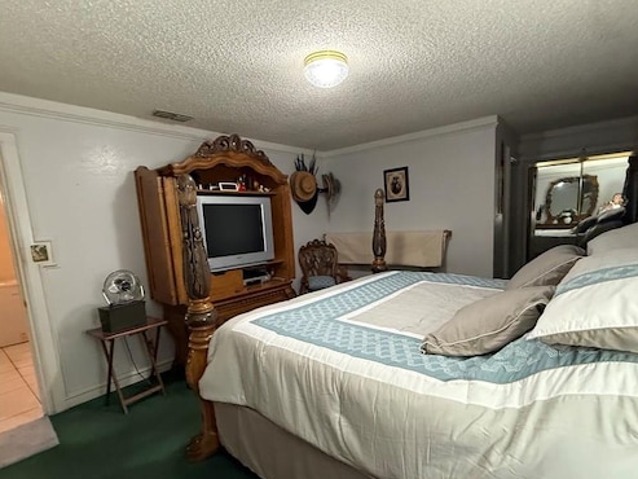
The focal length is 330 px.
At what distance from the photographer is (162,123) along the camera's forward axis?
2.96 m

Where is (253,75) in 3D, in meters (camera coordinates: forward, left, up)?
(2.10, 0.38, 0.96)

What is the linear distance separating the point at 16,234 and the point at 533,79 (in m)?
3.60

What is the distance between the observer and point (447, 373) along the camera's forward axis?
3.19 feet

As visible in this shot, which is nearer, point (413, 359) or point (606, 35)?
point (413, 359)

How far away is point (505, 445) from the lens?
2.51ft

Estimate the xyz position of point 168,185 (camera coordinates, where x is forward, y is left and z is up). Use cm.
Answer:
(262, 112, 38)

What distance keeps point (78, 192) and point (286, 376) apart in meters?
2.27

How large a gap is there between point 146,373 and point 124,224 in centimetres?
125

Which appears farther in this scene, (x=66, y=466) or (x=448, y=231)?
(x=448, y=231)

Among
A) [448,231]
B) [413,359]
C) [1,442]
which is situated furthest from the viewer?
[448,231]

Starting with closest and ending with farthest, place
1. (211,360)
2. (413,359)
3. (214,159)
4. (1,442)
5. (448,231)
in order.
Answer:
(413,359) < (211,360) < (1,442) < (214,159) < (448,231)

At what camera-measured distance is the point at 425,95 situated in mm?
2479

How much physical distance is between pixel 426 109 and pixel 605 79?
47.6 inches

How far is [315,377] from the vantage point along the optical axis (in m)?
1.15

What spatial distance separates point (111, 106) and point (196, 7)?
59.0 inches

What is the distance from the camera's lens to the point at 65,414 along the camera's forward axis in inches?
92.1

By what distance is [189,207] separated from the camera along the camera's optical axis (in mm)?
1691

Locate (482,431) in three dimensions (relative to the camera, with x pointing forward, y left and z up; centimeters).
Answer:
(80, -43, -51)

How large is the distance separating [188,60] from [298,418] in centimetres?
185

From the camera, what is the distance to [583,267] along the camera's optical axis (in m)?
1.08

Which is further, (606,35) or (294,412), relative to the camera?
(606,35)

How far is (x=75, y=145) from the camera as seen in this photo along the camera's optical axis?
8.45ft
